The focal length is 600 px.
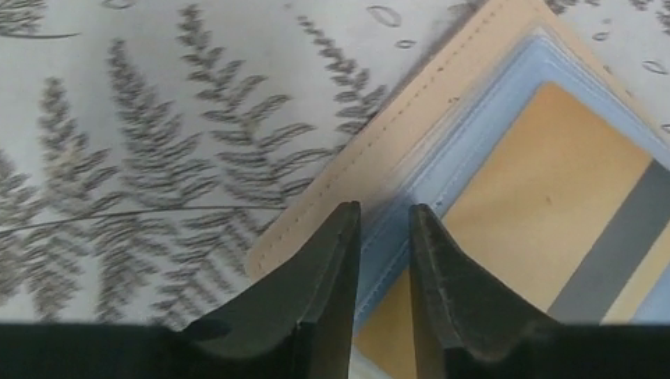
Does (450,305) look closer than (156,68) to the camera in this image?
Yes

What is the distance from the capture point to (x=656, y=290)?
0.158 metres

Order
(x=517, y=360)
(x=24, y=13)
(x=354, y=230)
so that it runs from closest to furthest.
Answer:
(x=517, y=360) < (x=354, y=230) < (x=24, y=13)

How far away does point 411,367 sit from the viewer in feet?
0.519

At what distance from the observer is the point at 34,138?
15.0 cm

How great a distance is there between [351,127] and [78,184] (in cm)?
6.8

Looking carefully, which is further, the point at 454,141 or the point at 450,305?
the point at 454,141

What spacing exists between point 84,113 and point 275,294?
8.6 cm

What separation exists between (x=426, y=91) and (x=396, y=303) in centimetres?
5.6

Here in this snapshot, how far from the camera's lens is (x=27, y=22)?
14.9 cm

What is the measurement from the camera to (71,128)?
15.1cm

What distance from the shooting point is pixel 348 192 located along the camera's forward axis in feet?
0.514

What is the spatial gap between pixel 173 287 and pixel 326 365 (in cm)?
8.9

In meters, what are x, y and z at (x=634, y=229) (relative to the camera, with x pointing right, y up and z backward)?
(0.081, -0.011, -0.155)

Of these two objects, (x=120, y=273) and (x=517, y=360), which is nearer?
(x=517, y=360)

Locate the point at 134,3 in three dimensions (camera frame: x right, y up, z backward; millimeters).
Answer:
(-50, 47, -151)

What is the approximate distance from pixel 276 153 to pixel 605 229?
0.292 ft

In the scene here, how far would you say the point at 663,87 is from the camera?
0.165 m

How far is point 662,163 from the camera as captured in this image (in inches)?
6.27

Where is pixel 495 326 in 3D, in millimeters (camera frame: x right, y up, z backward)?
(21, -17, -76)

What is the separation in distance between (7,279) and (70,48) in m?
0.057

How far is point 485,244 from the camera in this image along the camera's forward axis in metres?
0.154

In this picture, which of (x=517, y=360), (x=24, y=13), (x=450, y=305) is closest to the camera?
(x=517, y=360)
